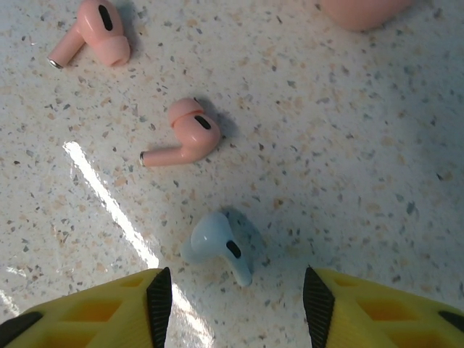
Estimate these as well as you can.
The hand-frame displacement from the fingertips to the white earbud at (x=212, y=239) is 9 millimetres to the left, 5 millimetres up and 16 millimetres forward.
